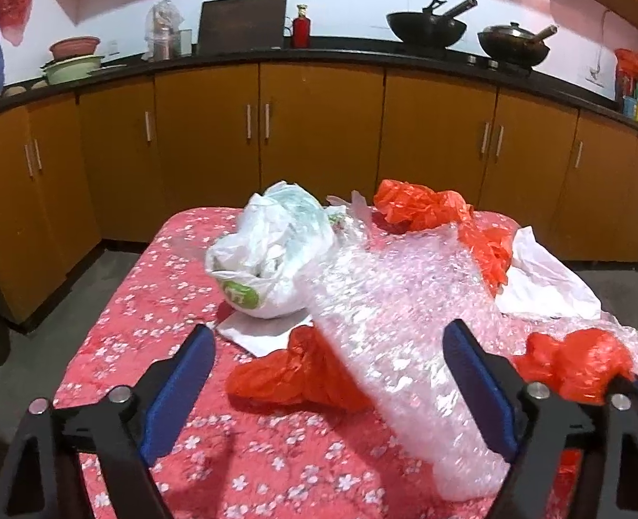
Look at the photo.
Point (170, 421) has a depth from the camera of seven centimetres.
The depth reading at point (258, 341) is twenty-five centimetres.
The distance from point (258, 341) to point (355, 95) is eighty-four centimetres.
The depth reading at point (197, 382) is nine centimetres.
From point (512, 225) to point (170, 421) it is fifty-two centimetres.
